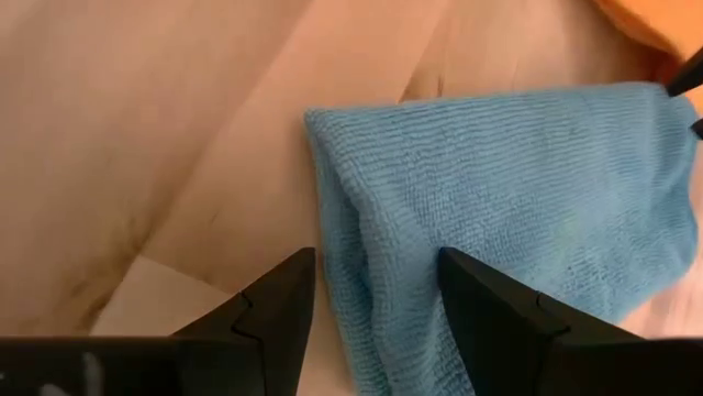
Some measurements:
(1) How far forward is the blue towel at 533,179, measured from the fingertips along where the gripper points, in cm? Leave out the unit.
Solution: 3.1
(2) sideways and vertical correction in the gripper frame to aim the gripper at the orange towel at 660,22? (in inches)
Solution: 5.7 to the right / 3.0 up
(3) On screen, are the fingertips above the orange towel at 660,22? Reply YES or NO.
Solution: NO.
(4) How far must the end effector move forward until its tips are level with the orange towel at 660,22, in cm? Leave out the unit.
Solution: 10.3
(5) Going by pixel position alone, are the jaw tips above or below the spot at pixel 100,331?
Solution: Above.
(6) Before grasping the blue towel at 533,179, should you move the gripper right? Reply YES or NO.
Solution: YES.
